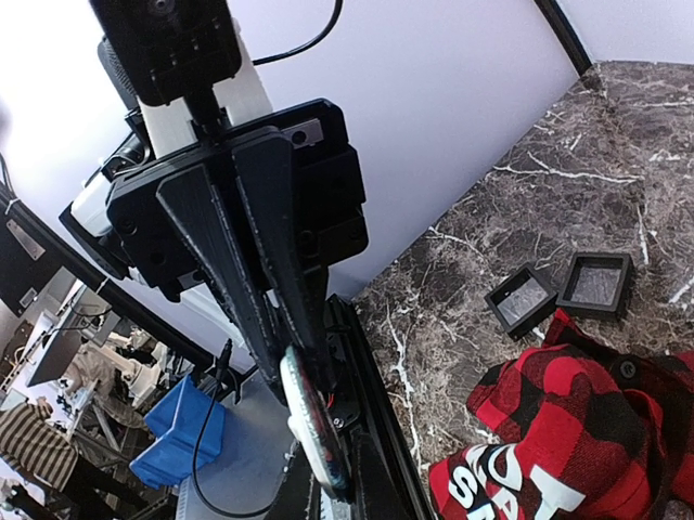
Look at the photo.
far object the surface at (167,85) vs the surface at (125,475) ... surface at (125,475)
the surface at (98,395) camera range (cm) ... 279.2
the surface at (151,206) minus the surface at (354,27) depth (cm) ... -40.4
